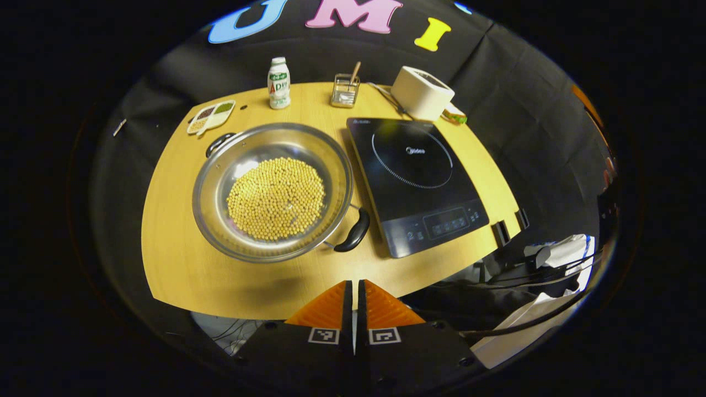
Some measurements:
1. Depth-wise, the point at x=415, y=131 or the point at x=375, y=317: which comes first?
The point at x=375, y=317
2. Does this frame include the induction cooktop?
Yes
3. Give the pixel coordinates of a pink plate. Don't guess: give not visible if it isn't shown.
not visible
